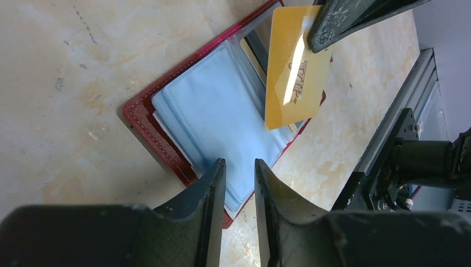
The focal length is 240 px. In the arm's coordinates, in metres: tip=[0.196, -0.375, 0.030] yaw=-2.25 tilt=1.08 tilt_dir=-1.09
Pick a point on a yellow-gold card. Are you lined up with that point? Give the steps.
Yellow-gold card: pixel (298, 67)
Spot straight below the gripper: (229, 164)
Offset right in the picture ≈ 0.038 m
Offset up in the picture ≈ 0.067 m
Picture right, in the arm's axes = (cos(yaw), sin(yaw)) = (cos(-2.25), sin(-2.25)) = (-0.628, -0.778)
Picture up, in the arm's axes = (-sin(yaw), cos(yaw)) = (0.778, -0.628)
Move = offset right · picture right + offset up · picture up = 0.038 · (-0.628, -0.778) + 0.067 · (0.778, -0.628) = (0.028, -0.072) m
Goal = tip + move = (0.196, -0.375) + (0.028, -0.072) = (0.224, -0.447) m
Length of the move = √(0.028² + (-0.072)²) = 0.077 m
Lined up (within 0.02 m)? 0.077 ≥ 0.02, so no
